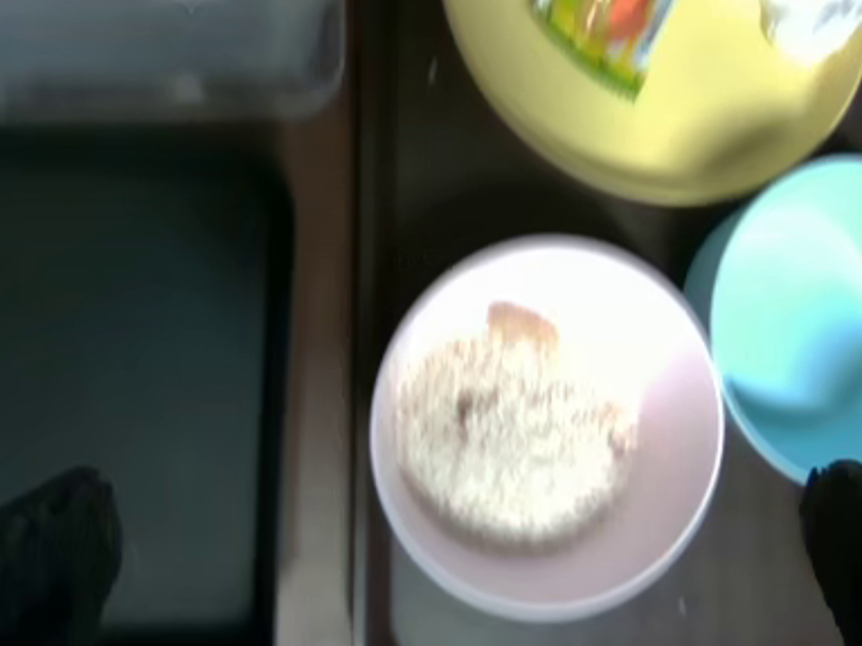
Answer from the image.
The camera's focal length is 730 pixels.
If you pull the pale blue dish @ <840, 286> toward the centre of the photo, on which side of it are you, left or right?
left
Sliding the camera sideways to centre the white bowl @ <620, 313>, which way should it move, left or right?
right
